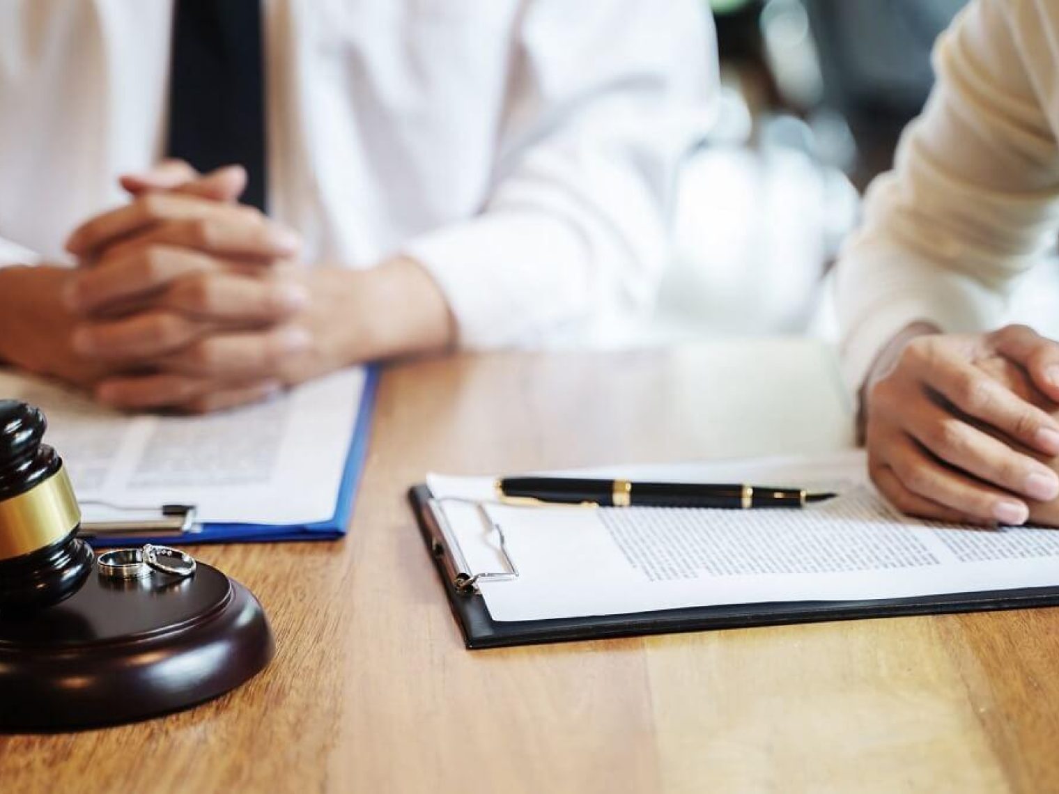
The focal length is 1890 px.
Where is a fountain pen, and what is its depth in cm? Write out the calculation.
Pixel: (648, 492)
Edge pixels: (496, 486), (832, 496)
Span in pixels = sqrt((832 - 496)**2 + (496 - 486)**2) = 336 px
Real span ~ 14.0 cm
Distance from the camera = focal length * real span / span in pixels = 1890 * 14.0 / 336 = 78.8 cm
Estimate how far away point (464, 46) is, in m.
1.16
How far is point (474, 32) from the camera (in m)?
1.16
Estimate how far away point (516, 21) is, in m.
1.17
